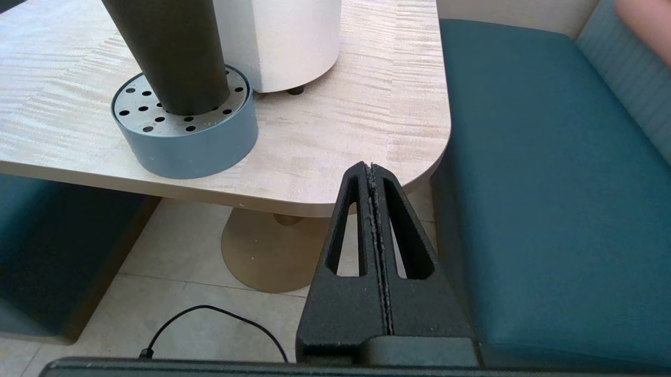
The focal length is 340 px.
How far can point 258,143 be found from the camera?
34.2 cm

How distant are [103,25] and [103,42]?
0.055 m

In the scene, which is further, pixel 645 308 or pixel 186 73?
pixel 645 308

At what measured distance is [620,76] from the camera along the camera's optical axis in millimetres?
964

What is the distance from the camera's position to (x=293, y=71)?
36.7 cm

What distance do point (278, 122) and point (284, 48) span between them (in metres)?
0.075

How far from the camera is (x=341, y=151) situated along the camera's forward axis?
0.338m

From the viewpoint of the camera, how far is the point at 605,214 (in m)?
0.673

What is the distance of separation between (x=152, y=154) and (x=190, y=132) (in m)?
0.039

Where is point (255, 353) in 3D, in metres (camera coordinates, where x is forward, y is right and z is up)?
(0.923, -0.226, -0.450)

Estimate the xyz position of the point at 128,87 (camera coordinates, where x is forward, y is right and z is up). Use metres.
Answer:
(0.312, -0.195, 0.094)

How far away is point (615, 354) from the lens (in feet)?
1.771

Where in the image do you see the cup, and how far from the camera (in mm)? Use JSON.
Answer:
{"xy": [172, 53], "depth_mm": 248}

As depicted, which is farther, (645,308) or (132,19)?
(645,308)

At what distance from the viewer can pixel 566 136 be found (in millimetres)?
816

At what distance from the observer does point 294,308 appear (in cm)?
98.9

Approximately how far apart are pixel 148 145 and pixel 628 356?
0.739 meters

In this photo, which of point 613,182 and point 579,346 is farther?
point 613,182
